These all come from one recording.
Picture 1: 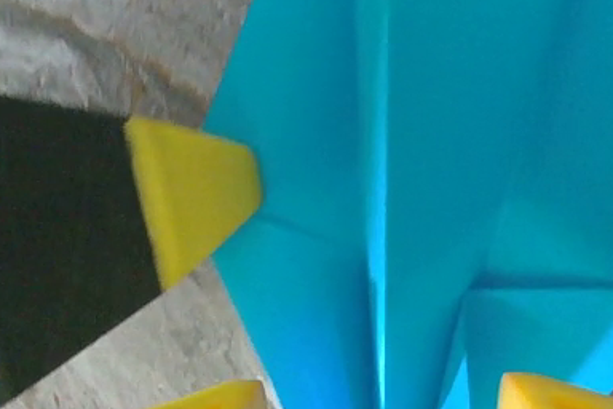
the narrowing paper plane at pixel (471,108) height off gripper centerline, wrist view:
up 23 mm
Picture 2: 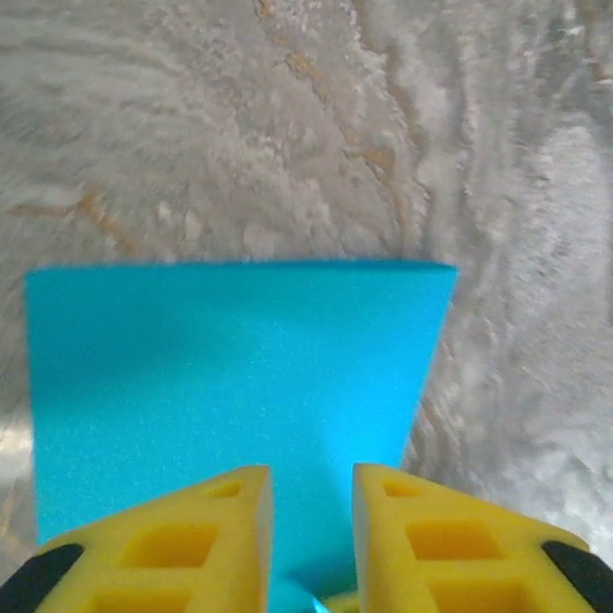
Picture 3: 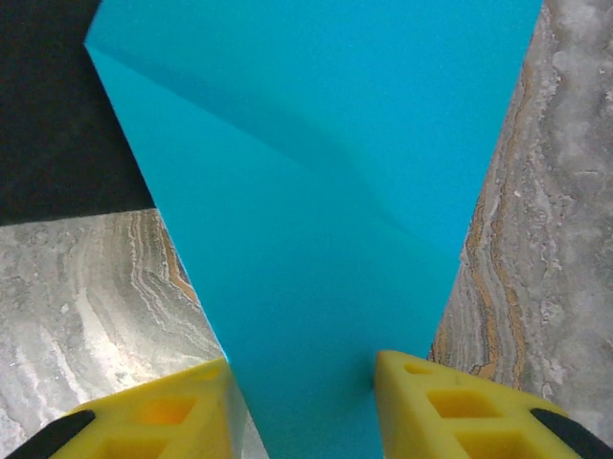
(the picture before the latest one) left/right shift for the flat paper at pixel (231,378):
left 18 mm
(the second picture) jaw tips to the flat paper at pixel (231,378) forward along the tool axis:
27 mm
